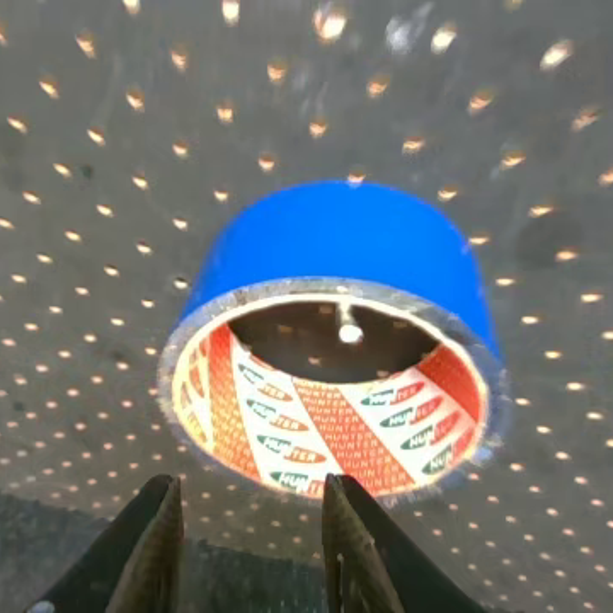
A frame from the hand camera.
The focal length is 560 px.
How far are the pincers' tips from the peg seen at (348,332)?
about 9.5 cm
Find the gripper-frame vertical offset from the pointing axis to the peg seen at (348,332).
down 2.0 cm
